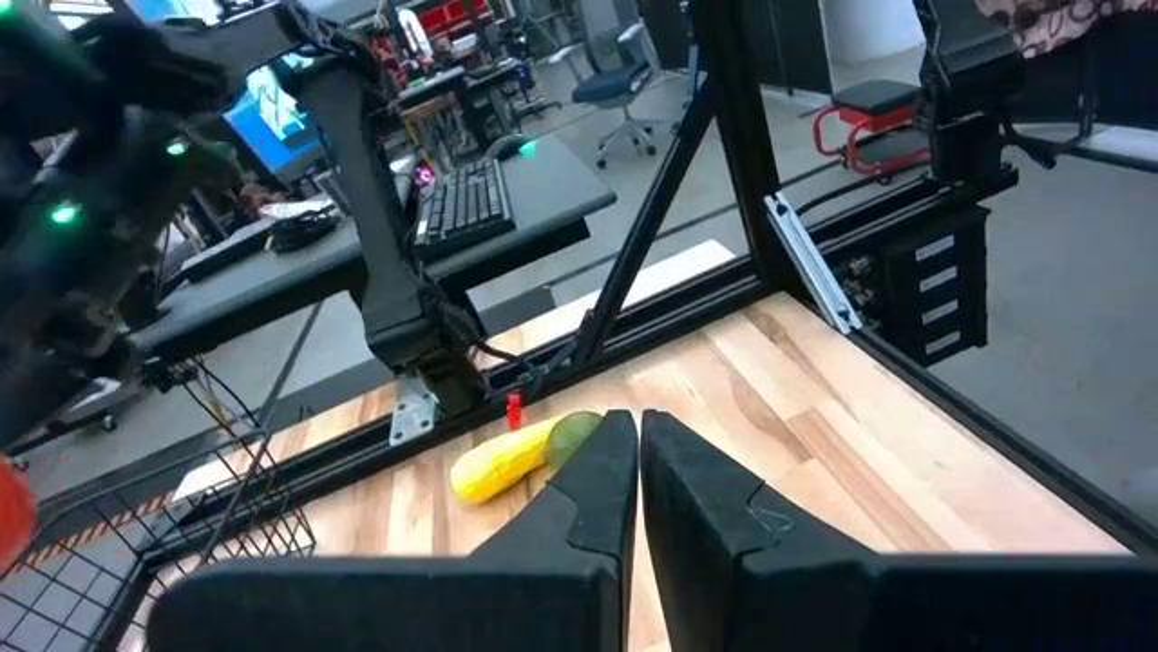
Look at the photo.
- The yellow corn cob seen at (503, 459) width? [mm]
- Looks like 39 millimeters.
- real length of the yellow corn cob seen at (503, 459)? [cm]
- 9.7 centimeters or so.
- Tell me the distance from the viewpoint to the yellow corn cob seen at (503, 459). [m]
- 0.508 meters from the camera.
